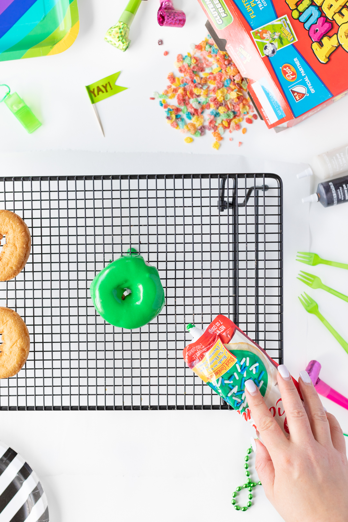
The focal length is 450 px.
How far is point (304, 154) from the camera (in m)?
0.500
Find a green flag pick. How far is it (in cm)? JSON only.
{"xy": [104, 91], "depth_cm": 49.7}
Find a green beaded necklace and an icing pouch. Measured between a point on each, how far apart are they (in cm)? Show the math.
Green beaded necklace: pixel (245, 486), depth: about 50.3 cm
Icing pouch: pixel (236, 368), depth: about 38.6 cm
Difference in the image plane: about 16.3 cm
Depth difference = 50.3 - 38.6 = 11.7 cm
Total distance = sqrt(difference in the image plane^2 + depth difference^2) = sqrt(16.3^2 + 11.7^2) = 20.1 cm
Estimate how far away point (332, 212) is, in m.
0.502
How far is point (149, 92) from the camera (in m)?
0.498
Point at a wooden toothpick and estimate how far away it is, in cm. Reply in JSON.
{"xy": [98, 118], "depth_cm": 49.3}
